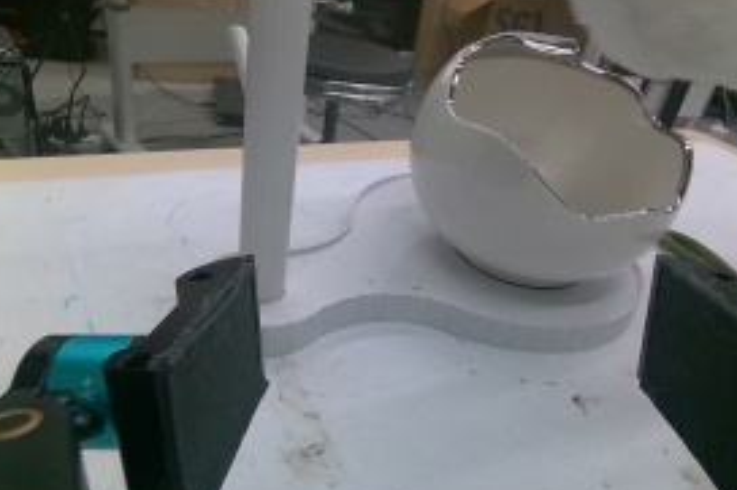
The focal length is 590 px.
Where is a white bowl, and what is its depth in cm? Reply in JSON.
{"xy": [527, 215], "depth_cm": 25.3}
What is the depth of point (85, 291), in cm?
25.4
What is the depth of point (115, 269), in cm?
27.1
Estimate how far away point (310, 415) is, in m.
0.221
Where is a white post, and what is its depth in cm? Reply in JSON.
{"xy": [280, 1], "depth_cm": 19.0}
